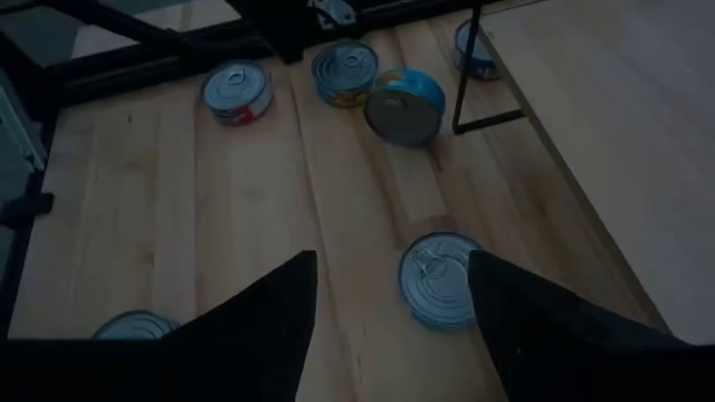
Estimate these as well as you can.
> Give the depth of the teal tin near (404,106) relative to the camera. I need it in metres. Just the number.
0.38
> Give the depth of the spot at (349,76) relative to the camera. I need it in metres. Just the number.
0.45
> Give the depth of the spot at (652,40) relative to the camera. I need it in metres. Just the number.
0.27
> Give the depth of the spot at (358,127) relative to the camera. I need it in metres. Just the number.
0.45
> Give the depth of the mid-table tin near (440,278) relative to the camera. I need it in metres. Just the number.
0.32
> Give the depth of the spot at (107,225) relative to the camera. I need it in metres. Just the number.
0.42
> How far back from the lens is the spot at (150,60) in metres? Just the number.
0.53
